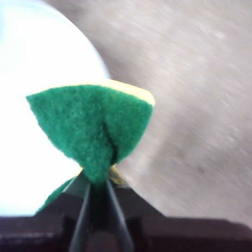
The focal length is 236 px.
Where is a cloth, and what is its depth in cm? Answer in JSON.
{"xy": [91, 126], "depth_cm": 11.0}
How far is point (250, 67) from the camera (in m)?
0.273
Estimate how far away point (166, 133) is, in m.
0.264
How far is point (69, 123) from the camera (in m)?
0.110
